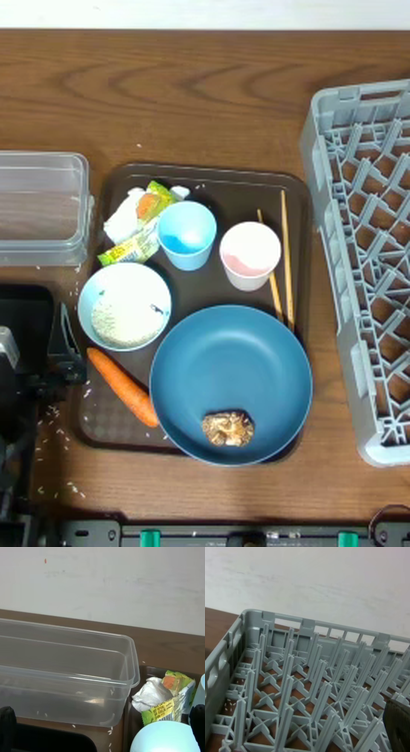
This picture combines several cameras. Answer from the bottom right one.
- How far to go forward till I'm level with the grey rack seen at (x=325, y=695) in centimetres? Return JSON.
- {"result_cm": 14.0}
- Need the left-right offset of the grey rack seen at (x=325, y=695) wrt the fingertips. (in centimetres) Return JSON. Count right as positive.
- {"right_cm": 5.1}
